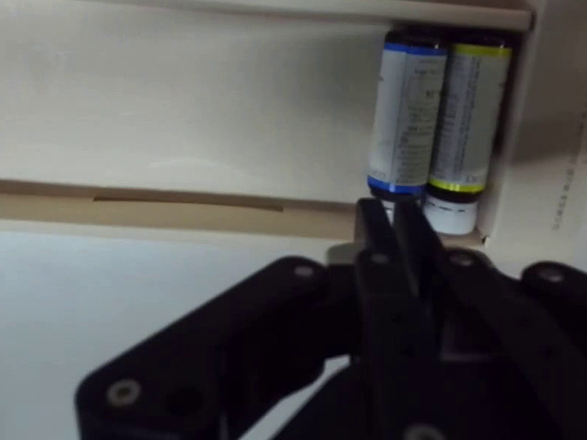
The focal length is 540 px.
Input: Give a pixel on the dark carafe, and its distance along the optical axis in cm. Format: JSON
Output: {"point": null, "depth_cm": null}
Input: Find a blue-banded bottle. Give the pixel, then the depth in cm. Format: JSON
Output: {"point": [408, 114], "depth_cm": 19.7}
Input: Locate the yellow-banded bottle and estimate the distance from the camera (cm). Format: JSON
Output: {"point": [469, 118], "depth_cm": 20.1}
